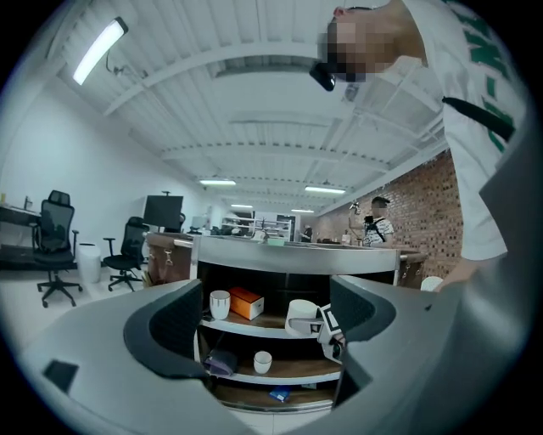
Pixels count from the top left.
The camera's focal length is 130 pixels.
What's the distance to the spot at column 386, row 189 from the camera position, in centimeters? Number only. 259.8
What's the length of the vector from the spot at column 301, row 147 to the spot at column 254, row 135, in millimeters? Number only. 1022
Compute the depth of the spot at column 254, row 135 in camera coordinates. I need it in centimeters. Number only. 228.8
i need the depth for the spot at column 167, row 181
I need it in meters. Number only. 3.240
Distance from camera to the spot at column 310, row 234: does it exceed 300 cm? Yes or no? Yes
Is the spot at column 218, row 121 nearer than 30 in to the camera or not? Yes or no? No
